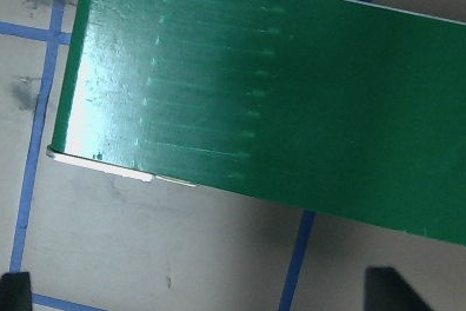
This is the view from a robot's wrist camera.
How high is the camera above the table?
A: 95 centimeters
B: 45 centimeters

B

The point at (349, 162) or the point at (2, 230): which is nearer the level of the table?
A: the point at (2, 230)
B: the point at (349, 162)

A

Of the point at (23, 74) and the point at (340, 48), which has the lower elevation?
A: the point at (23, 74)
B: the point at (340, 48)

A

